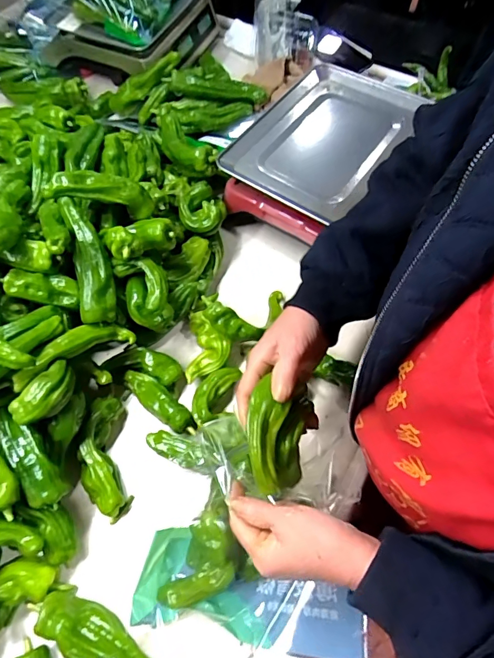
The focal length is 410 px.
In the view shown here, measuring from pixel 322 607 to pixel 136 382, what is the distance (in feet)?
1.12

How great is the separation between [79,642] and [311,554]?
0.27 meters

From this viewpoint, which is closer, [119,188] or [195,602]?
[195,602]

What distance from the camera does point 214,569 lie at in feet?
1.43

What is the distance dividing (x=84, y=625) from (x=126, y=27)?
941mm

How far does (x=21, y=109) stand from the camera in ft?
2.48

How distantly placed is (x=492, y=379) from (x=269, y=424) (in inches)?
7.95

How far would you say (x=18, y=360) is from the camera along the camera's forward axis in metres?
0.43

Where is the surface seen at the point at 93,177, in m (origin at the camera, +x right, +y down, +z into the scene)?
(-0.196, -0.194, 0.529)

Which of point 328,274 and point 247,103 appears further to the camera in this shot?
point 247,103

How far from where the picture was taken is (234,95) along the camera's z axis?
0.78m

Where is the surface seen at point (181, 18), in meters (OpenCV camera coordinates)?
(-0.134, -0.633, 0.844)

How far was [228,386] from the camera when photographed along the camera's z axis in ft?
1.83

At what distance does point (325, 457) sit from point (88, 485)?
0.30 meters

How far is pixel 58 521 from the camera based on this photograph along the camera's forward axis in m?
0.47

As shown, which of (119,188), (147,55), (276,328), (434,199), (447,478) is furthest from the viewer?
(147,55)

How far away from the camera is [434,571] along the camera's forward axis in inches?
13.07

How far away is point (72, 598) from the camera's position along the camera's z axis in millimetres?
449

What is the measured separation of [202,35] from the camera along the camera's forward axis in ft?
3.02

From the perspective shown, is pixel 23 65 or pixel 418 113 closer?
pixel 418 113

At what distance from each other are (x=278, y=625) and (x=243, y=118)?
2.694ft

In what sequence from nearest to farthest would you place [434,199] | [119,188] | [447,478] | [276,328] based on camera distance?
[447,478]
[434,199]
[276,328]
[119,188]

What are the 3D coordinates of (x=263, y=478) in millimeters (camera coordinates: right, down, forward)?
(14, 134, 372)
